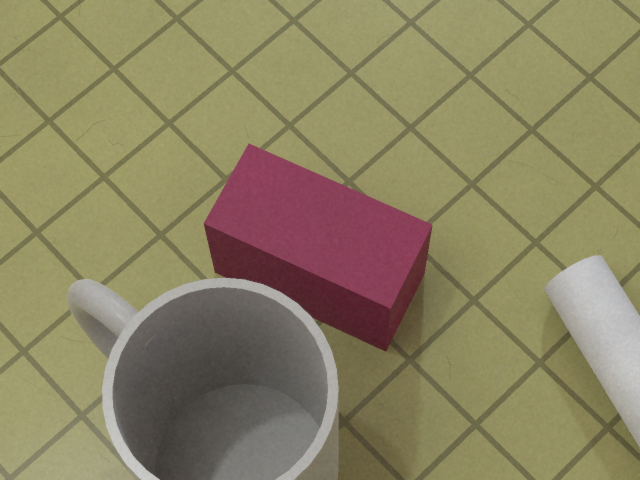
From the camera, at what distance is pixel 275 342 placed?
460mm

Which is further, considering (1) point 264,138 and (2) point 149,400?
(1) point 264,138

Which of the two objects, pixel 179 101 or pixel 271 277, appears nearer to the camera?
pixel 271 277

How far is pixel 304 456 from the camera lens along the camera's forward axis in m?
0.40

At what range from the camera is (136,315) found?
16.45 inches

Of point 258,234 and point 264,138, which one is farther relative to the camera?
point 264,138

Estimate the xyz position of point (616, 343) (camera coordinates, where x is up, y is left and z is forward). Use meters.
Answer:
(-0.037, -0.105, 0.499)

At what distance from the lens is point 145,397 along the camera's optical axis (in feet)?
1.52

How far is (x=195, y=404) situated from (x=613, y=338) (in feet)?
0.50

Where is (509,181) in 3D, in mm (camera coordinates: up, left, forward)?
(23, -74, 551)

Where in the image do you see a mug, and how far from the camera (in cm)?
[214,382], 50.9 cm

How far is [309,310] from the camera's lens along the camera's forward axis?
524mm

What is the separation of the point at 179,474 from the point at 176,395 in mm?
31

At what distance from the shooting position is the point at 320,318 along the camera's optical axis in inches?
20.73

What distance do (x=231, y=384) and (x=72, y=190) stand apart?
10.3cm

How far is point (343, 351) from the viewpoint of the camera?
0.53 meters

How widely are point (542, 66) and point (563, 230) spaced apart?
7.2cm

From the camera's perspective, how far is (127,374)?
42.9cm
